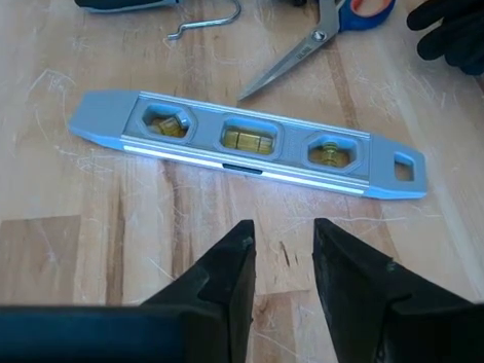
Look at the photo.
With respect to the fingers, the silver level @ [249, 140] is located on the left.
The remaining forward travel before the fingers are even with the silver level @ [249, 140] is 112 mm.
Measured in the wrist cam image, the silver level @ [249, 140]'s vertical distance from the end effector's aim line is 2 mm up.
